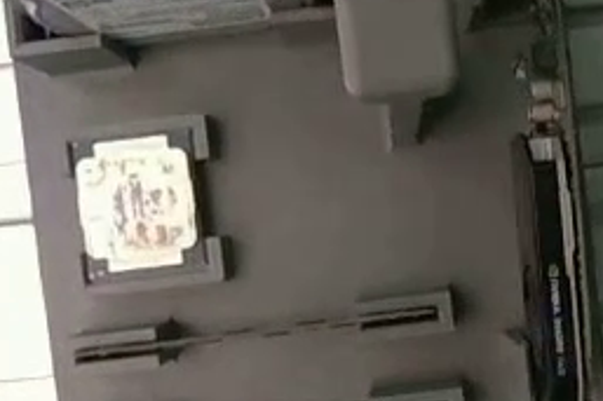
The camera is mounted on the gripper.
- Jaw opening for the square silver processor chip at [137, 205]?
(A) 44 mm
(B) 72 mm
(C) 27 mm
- A
